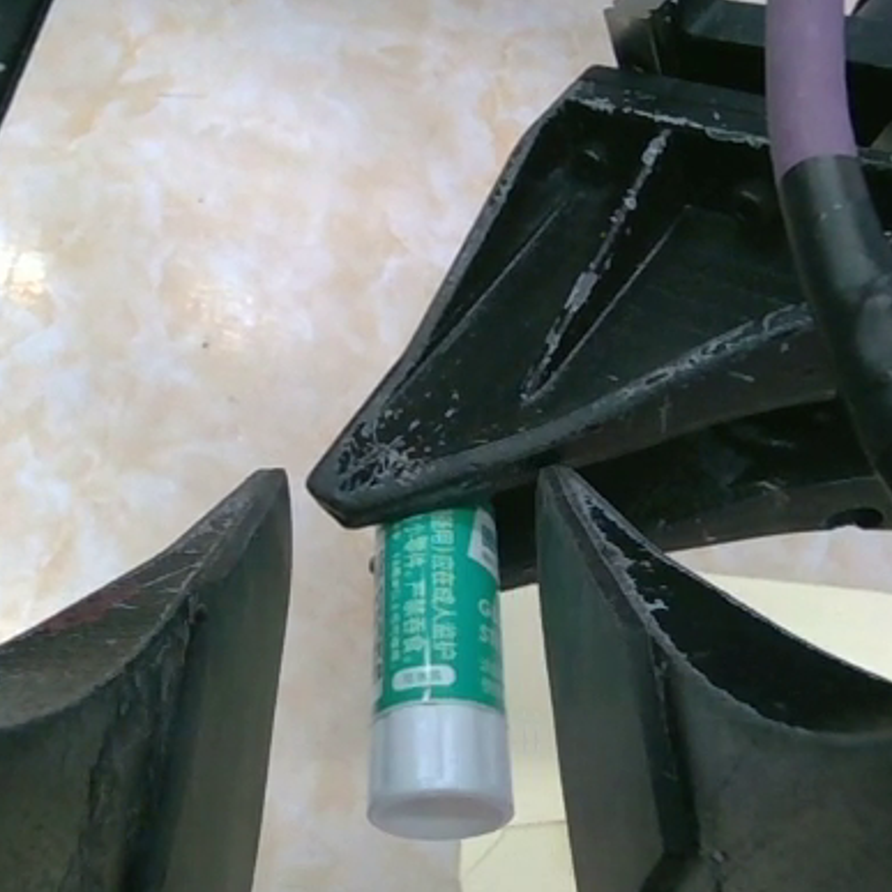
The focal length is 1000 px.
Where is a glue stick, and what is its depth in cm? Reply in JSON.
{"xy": [441, 658], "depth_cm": 13.6}
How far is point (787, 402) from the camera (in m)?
0.141
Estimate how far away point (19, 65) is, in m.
0.388
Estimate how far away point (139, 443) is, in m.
0.344
